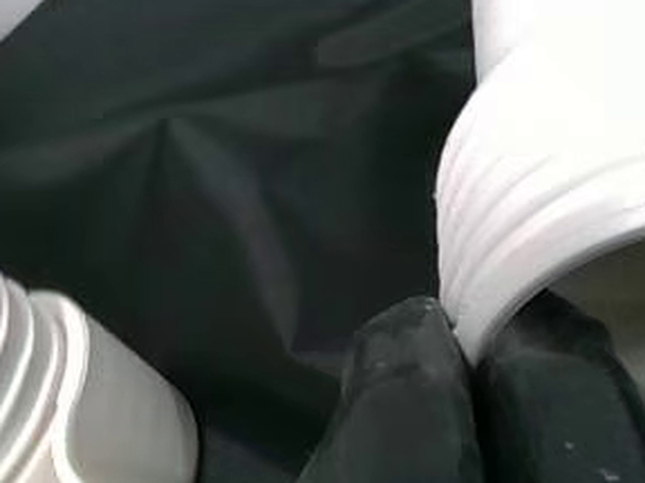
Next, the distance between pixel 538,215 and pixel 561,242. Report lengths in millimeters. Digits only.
3
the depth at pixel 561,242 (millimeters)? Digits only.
64
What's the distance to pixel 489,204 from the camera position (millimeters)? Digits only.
72
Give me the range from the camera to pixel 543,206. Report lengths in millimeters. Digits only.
66
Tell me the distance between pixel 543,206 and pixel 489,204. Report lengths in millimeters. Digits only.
6
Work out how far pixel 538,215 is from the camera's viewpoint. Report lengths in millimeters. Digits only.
66
